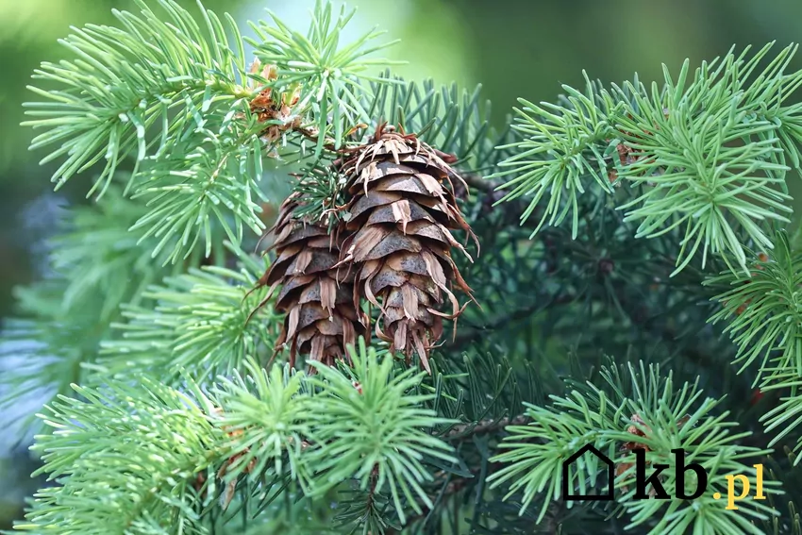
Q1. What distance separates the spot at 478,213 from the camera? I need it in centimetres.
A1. 37 centimetres or so.

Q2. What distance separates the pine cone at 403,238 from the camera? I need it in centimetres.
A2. 29 centimetres or so.

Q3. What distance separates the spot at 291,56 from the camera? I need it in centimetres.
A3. 28 centimetres or so.

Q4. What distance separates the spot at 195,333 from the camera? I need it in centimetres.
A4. 35 centimetres or so.

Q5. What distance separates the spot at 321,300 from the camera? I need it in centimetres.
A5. 31 centimetres or so.

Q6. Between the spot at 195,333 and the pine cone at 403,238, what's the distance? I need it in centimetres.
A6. I'd say 9 centimetres.

